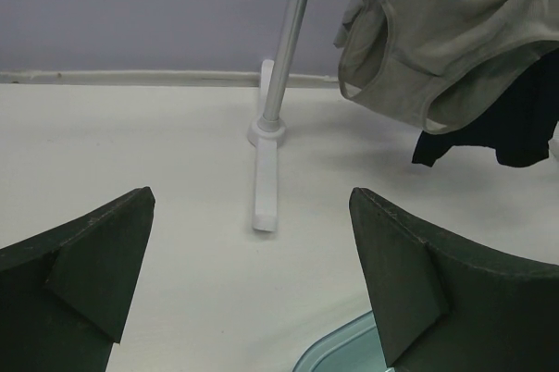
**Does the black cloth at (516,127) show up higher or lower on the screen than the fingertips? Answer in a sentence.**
The black cloth at (516,127) is higher in the image.

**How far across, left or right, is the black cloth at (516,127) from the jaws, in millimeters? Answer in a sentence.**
Measured sideways from the fingers, the position of the black cloth at (516,127) is 308 millimeters to the right.

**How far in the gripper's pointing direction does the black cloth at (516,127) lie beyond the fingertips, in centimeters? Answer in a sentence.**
The gripper's remaining advance to be level with the black cloth at (516,127) is 21.4 centimeters.

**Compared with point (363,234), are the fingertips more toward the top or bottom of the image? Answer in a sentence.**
The fingertips are closer to the top edge than point (363,234).

